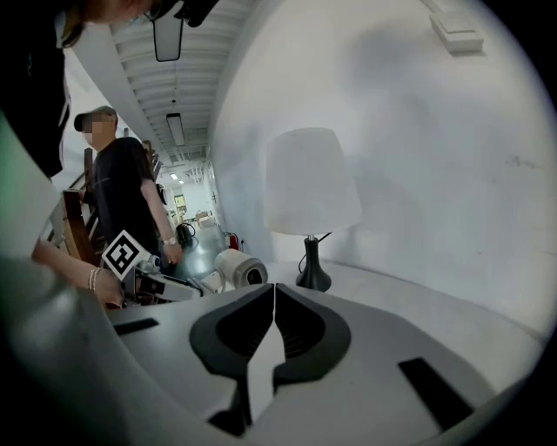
the point at (245, 233) depth value - 1.5m
the point at (232, 219) z distance from camera - 2.0m
the point at (280, 188) distance to camera - 0.2m
the point at (171, 170) depth - 4.0m
which nearer the point at (379, 146) or the point at (234, 164) - The point at (379, 146)
the point at (309, 176) distance to camera - 0.2m
